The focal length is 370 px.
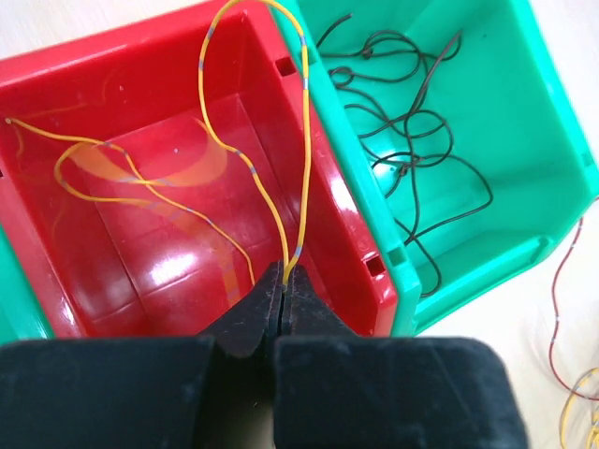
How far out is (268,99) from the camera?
16.6cm

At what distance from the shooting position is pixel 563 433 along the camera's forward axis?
10.18 inches

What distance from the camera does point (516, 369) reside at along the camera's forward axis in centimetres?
25.3

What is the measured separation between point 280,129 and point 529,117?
0.423 ft

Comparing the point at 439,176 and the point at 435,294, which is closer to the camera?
the point at 435,294

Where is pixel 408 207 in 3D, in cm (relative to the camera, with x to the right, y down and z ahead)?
(6.9, -1.5, 23.6)

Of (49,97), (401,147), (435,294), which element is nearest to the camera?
(49,97)

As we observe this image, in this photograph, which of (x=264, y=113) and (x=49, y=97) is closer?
(x=49, y=97)

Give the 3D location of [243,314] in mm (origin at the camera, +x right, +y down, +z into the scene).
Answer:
(-14, 21, 91)

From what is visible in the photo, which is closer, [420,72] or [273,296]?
[273,296]

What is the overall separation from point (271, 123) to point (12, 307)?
0.410ft

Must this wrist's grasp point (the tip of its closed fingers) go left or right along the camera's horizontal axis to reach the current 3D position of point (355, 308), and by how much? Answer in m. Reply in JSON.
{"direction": "right", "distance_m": 0.032}

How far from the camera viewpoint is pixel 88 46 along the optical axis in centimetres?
13.0

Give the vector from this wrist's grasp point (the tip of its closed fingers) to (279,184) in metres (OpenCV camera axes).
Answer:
(-0.007, -0.042, 0.061)

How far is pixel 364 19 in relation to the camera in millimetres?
196

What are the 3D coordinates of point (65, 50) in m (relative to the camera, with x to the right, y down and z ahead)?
(-0.084, -0.063, 0.128)

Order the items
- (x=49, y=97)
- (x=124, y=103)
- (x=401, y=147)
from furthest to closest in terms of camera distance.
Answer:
1. (x=401, y=147)
2. (x=124, y=103)
3. (x=49, y=97)

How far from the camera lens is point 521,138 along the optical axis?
19.7 cm

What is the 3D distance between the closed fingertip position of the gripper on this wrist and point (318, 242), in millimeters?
42

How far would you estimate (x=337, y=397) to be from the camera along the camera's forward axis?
3.1 cm

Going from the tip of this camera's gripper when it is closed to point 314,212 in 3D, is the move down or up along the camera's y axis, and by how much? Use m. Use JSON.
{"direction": "up", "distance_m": 0.024}

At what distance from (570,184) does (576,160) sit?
0.014 metres

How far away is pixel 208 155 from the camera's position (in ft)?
0.687

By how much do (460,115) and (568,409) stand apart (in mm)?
223

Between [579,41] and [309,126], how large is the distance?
26.5cm

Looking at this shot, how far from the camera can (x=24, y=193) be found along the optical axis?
0.413 ft

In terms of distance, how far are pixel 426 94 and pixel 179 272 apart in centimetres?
19.3
